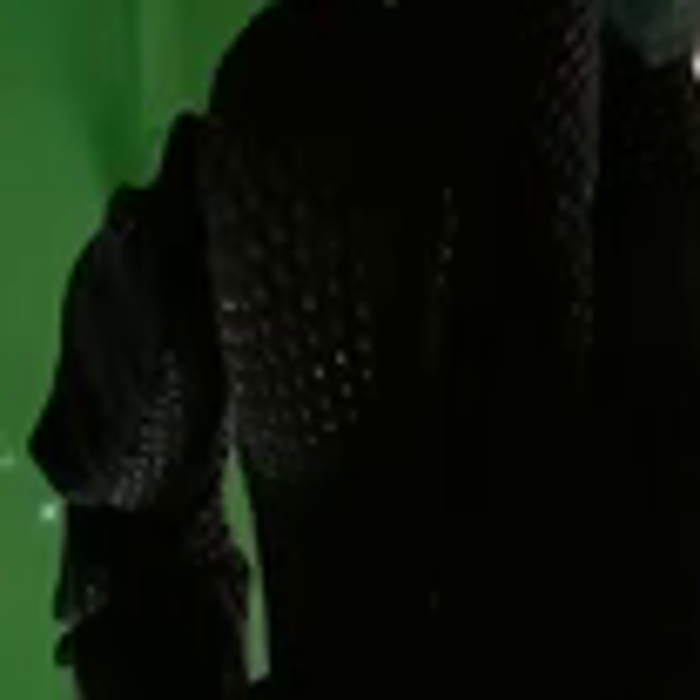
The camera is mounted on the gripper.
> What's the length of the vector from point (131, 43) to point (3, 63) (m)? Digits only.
0.21
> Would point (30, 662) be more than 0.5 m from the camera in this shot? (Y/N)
Y
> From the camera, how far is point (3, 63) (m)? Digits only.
1.17
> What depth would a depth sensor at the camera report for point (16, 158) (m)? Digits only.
1.20
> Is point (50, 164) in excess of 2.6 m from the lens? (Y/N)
N
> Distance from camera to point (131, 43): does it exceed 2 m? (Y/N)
N
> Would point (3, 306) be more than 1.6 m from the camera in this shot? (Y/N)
N
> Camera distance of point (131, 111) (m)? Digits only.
1.31
